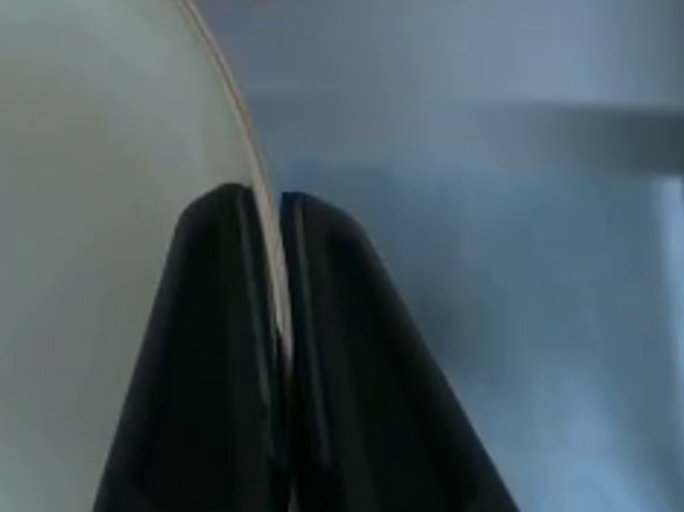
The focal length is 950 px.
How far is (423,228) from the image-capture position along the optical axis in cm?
95.2

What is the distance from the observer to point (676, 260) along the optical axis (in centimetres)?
91.8

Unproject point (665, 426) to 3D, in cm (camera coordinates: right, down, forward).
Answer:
(28.9, 15.4, 91.8)

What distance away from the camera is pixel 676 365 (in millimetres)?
916

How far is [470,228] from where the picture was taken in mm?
945

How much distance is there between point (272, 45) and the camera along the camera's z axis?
568 millimetres

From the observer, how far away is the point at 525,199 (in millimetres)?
937

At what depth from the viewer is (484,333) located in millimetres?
944

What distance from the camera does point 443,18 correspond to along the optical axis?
55.5 cm

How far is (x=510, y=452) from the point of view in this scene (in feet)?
3.085
